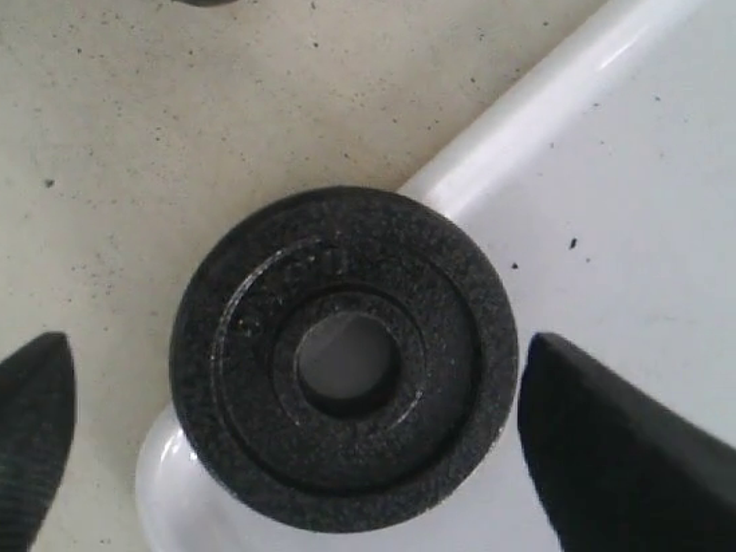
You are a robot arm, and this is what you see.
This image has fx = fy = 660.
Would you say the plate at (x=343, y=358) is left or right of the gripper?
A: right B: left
A: right
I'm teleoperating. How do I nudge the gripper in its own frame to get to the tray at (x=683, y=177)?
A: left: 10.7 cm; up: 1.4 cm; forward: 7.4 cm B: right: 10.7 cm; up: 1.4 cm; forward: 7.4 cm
B: right: 10.7 cm; up: 1.4 cm; forward: 7.4 cm
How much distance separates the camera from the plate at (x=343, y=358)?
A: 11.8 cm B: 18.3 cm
B: 18.3 cm
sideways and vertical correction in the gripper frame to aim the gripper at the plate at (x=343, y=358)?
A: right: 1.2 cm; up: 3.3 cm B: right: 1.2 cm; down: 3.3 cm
B: right: 1.2 cm; down: 3.3 cm
